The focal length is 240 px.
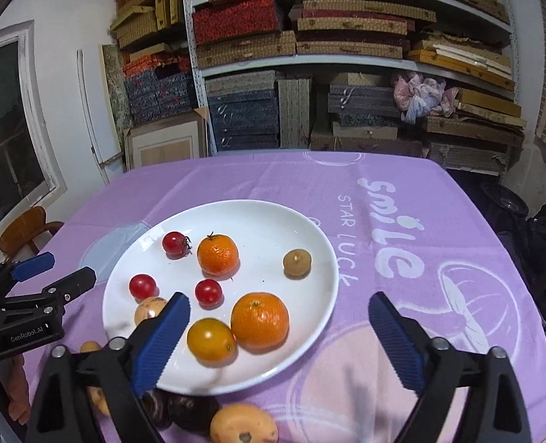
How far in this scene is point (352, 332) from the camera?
0.192 meters

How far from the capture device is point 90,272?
5.83 inches

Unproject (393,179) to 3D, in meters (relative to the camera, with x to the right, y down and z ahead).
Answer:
(0.241, -0.086, 0.426)

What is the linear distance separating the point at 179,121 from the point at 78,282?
1.308 m

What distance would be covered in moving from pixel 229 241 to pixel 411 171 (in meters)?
0.430

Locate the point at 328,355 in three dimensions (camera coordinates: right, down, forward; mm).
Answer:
(48, 117, 177)

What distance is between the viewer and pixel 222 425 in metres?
0.108

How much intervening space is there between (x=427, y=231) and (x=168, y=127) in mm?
1384

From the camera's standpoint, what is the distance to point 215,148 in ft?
4.447

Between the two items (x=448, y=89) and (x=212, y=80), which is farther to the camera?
(x=212, y=80)

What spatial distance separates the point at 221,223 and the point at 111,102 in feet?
5.115

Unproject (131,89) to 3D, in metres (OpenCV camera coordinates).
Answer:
(-0.997, -0.938, 1.245)

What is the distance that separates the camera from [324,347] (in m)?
0.185

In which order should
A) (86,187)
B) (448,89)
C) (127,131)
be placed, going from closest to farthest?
(448,89) < (86,187) < (127,131)

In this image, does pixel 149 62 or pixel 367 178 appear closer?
pixel 367 178

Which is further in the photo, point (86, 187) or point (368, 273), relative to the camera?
point (86, 187)

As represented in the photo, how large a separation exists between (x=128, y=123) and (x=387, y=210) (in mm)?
1738

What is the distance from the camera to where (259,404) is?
0.479ft

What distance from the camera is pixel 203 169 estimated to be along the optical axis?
561 mm

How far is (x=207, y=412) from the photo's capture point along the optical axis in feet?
0.406

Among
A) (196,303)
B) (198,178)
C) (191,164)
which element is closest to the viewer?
(196,303)

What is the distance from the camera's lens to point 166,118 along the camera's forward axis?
4.078 ft

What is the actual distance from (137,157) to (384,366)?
164.5 centimetres
